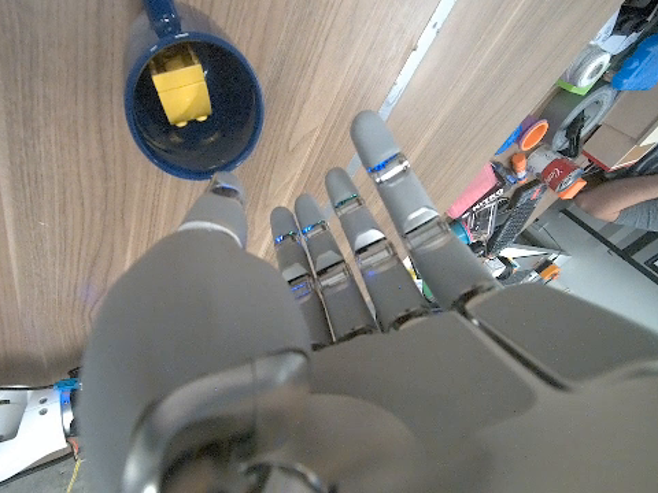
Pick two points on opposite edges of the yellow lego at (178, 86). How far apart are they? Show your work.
Actual span: about 3.1 cm
Edge pixels: (159, 94), (204, 76)
Apparent span = sqrt((204 - 159)^2 + (94 - 76)^2) = 48 px
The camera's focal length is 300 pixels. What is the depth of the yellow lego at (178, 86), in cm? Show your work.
Distance = focal length * actual span / apparent span = 300 * 3.1 / 48 = 19.4 cm
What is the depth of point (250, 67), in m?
0.169
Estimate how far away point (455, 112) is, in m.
0.407
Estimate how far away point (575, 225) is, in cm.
162.3
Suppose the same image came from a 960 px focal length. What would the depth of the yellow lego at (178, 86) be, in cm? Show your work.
Distance = focal length * actual span / apparent span = 960 * 3.1 / 48 = 62.0 cm
